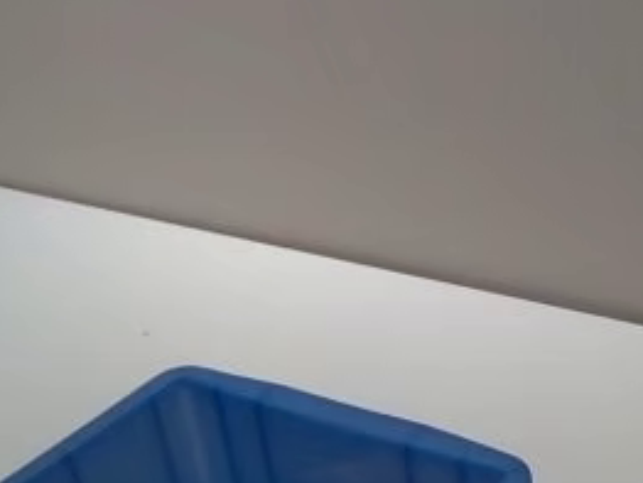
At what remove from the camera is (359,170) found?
2.140 feet

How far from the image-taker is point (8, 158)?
0.896m

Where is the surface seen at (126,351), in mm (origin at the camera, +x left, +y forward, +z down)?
(118, 607, 69)

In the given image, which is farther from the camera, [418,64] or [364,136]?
[364,136]

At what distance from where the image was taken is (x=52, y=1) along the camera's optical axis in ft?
2.535

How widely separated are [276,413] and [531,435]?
147 mm

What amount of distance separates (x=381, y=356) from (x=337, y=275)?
11.0 centimetres

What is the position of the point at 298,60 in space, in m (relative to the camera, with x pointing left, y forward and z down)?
(0.013, 0.648, -0.115)

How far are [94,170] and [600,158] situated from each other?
0.444 meters

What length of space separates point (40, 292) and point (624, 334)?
39.9cm

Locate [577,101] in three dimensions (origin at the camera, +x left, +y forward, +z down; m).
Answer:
(-0.142, 0.536, -0.077)

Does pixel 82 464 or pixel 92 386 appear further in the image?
pixel 92 386

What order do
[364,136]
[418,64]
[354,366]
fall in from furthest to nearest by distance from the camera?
[364,136] → [418,64] → [354,366]

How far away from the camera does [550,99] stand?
1.787ft

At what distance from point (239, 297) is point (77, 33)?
0.848 ft

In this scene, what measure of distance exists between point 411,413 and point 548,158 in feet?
0.561

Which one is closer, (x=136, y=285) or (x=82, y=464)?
(x=82, y=464)

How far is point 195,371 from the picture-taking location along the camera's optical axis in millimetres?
428

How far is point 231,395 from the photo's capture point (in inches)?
16.17

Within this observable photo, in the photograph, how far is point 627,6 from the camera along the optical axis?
0.499 meters

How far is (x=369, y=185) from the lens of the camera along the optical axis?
0.651 m

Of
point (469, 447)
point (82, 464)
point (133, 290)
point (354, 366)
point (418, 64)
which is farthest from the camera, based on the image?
point (133, 290)

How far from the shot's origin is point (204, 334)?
2.007 ft
